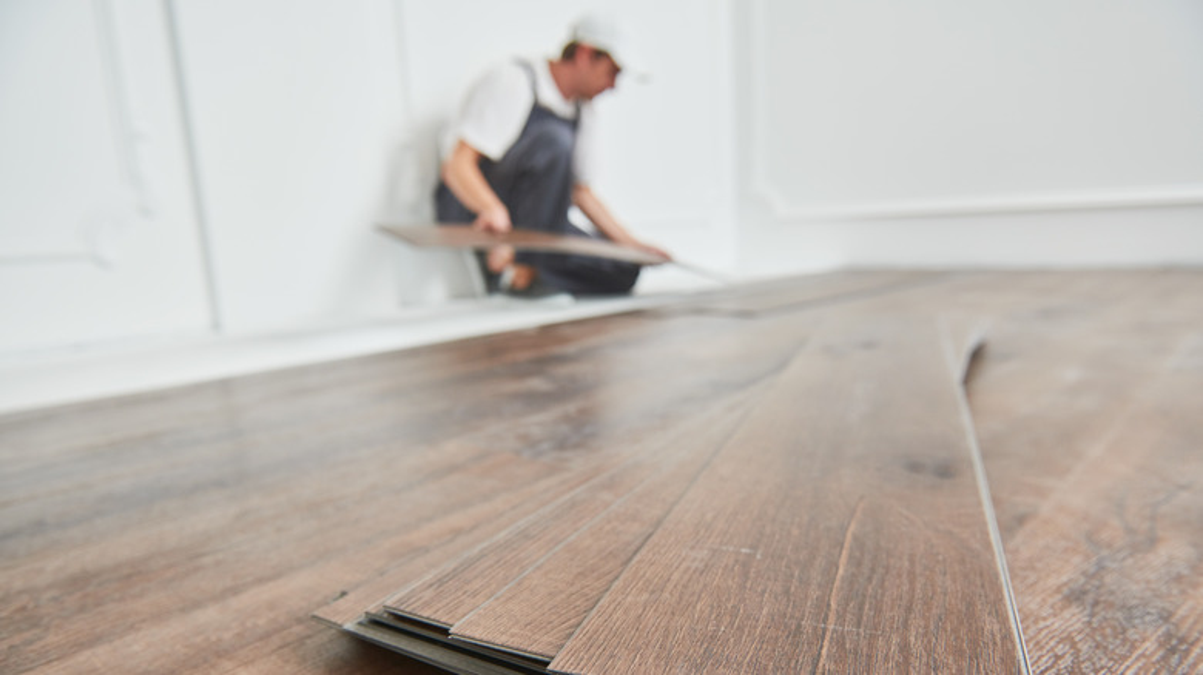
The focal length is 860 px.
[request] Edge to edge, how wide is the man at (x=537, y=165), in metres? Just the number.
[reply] 0.452
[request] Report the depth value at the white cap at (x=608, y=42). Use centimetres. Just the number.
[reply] 253.4
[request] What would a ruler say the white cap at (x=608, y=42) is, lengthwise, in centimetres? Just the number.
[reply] 25.9
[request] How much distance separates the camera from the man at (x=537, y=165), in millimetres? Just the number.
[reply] 2662
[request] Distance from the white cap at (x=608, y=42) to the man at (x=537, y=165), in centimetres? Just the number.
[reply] 42.4
